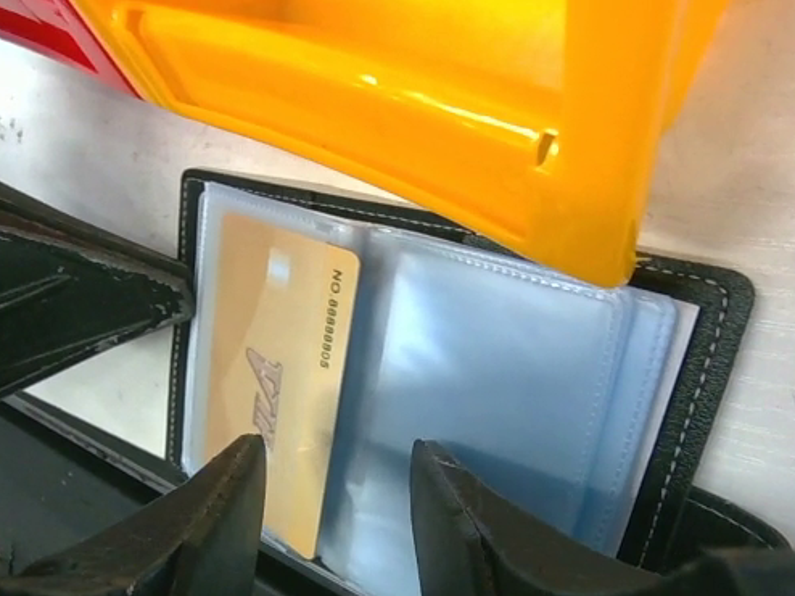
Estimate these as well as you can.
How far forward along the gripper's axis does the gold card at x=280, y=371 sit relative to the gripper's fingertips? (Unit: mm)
Approx. 31 mm.
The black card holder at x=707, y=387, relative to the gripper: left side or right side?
Right.
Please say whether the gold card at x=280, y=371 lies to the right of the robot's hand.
Nope.
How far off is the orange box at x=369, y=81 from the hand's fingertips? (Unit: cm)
Approx. 8 cm.
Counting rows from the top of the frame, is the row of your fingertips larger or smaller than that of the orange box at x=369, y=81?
Larger.
